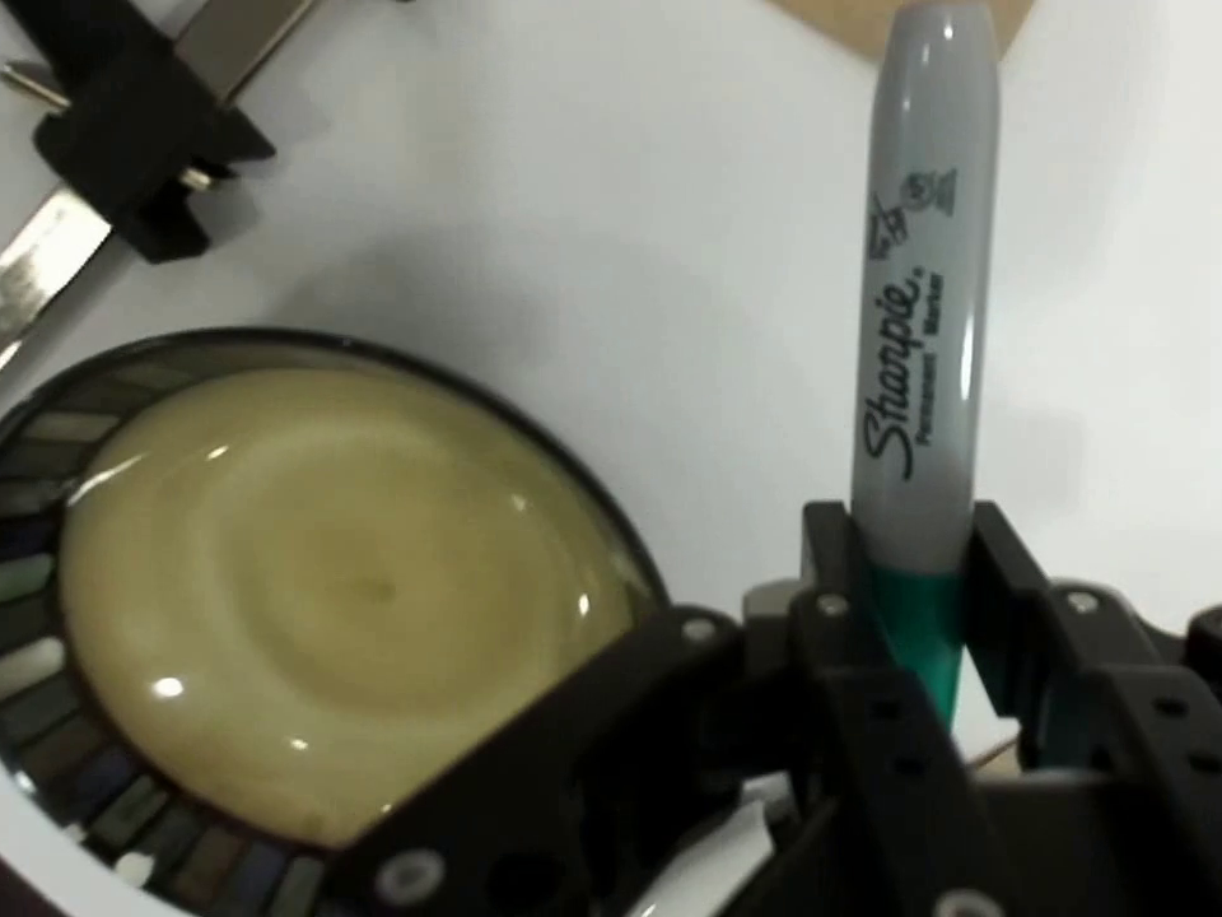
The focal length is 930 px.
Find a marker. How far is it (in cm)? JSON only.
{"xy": [933, 131], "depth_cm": 13.9}
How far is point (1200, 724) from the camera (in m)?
0.095
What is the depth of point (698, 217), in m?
0.263
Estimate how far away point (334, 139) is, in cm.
25.3
